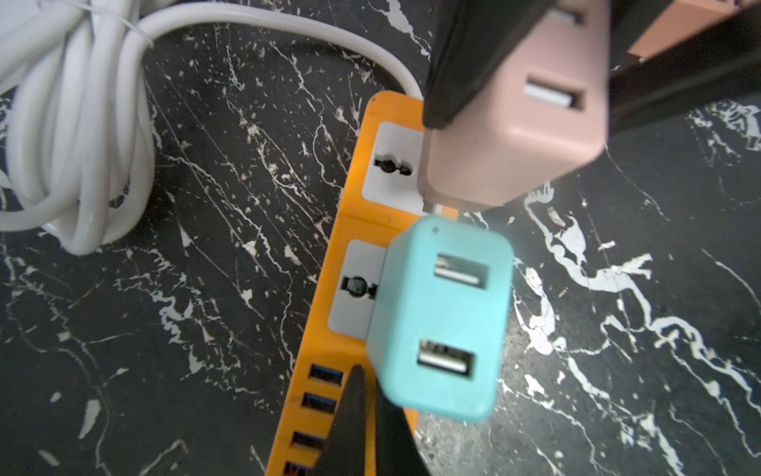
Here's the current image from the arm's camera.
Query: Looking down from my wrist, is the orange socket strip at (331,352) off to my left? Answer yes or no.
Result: Yes.
